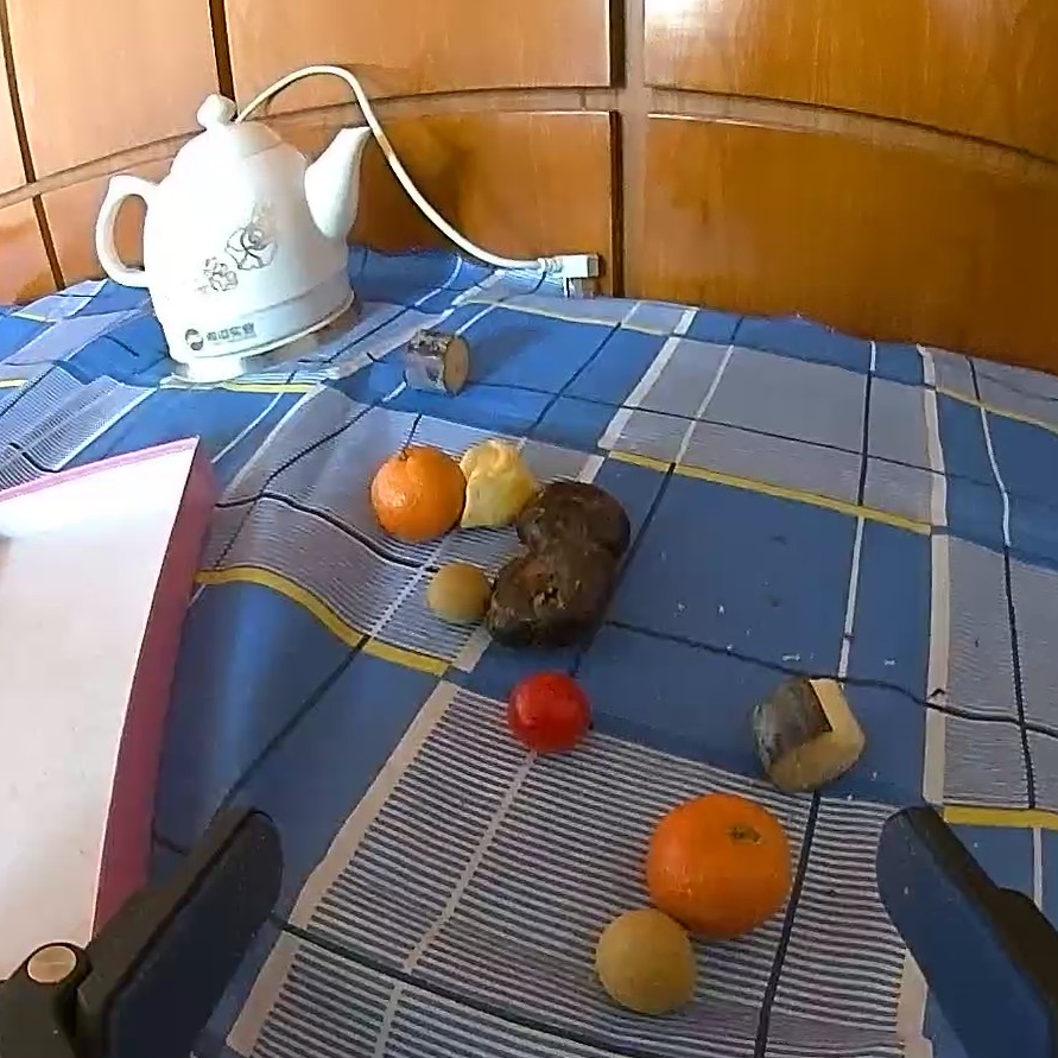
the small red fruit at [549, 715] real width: 2.6 cm
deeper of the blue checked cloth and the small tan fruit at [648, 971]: the blue checked cloth
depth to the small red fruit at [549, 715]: 22.5 cm
